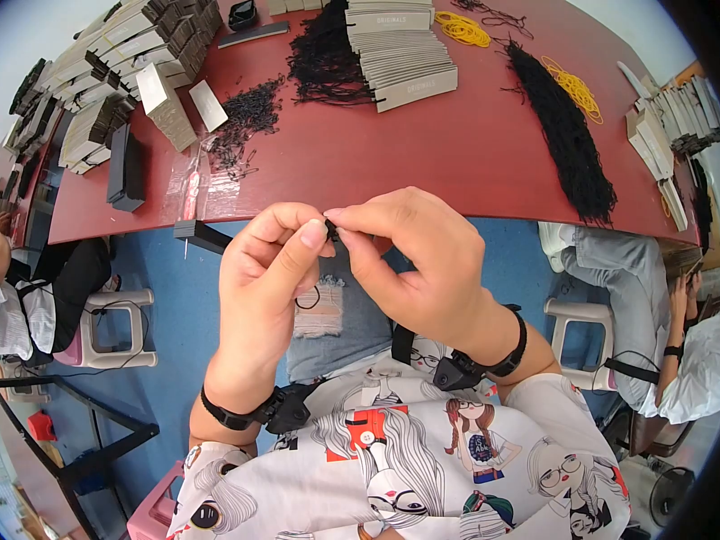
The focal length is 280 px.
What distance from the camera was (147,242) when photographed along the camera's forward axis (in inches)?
42.40

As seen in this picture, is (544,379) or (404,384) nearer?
(544,379)

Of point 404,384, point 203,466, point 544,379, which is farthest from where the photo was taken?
point 404,384

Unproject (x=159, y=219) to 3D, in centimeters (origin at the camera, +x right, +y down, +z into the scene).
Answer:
(-25.6, -6.6, 28.2)

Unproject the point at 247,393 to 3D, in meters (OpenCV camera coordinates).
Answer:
(-0.090, 0.102, 0.197)

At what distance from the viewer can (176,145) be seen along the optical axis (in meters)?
0.280

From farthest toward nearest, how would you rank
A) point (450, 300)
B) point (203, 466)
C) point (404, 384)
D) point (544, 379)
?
point (404, 384) > point (544, 379) > point (203, 466) > point (450, 300)

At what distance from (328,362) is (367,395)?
132 mm

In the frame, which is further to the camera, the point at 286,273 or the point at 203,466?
the point at 203,466

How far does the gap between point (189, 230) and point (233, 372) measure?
18.6cm

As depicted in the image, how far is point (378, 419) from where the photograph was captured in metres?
0.229

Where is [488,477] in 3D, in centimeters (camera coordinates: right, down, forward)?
(10.9, 16.4, 15.8)

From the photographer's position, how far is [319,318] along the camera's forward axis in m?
0.441

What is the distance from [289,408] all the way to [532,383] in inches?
10.14

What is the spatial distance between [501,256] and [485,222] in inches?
6.53

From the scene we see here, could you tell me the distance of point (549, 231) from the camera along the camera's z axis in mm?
911

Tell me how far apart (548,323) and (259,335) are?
1.376 metres

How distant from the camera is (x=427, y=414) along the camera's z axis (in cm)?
22.7

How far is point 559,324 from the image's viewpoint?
0.965 metres

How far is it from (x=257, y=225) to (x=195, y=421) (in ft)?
0.846

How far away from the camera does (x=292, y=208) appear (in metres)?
0.162

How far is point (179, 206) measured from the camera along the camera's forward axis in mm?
284
